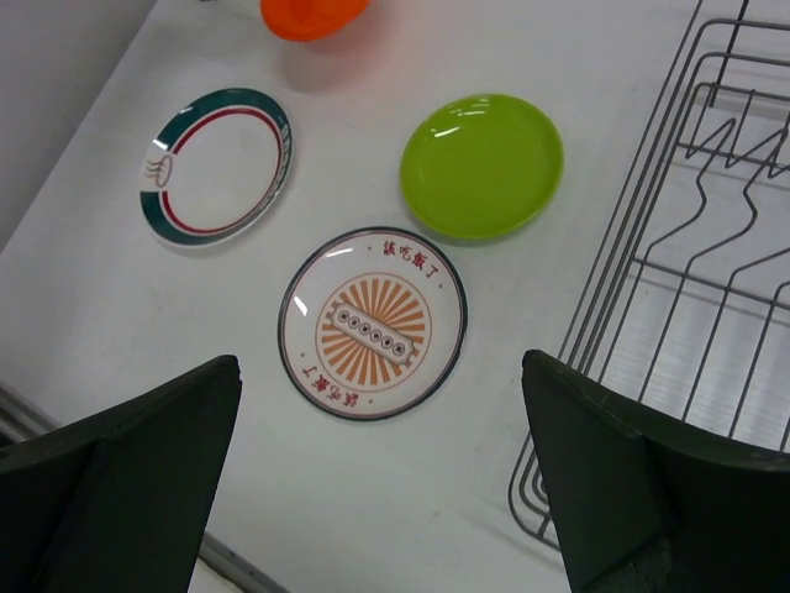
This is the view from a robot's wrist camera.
Compared with 30 centimeters, is the lime plate at <482, 166> narrower? Write 1 for yes and 0 for no.
1
Does the dish rack at <681, 320> appear to the left or to the right of the lime plate at <482, 166> in the frame?
Right
Image-space vertical direction of the dish rack at <681, 320> relative to the lime plate at <482, 166>: up or down?
Down
